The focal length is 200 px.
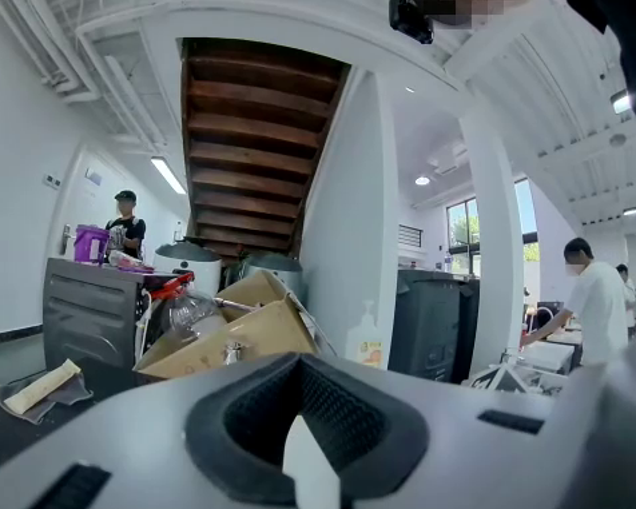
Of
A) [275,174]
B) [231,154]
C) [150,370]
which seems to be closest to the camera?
[150,370]

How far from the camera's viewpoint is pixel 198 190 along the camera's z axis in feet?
6.276

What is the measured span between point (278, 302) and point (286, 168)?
1573 mm

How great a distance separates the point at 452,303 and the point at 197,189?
2.474 m

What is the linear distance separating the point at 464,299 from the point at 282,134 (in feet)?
6.264

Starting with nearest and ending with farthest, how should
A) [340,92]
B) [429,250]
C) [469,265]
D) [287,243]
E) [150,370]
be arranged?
[150,370]
[340,92]
[287,243]
[469,265]
[429,250]

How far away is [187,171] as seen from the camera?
1631 millimetres

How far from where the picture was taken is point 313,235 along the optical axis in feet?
6.974

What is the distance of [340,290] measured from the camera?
4.253 feet

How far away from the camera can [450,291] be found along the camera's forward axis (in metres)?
1.117

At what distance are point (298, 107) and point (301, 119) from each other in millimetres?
125

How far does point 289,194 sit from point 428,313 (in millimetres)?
1629

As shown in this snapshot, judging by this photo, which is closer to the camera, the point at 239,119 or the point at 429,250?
the point at 239,119

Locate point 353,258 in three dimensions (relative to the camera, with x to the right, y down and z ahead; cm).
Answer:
(21.0, 2.3, 118.8)

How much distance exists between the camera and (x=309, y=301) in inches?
75.62

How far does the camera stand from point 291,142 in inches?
62.83

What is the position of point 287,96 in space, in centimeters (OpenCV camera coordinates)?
(-21.5, -126.4, 136.7)

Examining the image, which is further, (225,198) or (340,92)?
(225,198)

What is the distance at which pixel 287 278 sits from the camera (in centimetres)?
155.8

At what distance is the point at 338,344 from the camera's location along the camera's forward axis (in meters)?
1.179

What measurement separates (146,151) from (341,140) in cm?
236.2

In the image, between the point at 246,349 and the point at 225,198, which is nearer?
the point at 246,349

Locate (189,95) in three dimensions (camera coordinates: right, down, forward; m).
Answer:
(-0.973, -1.262, 1.152)
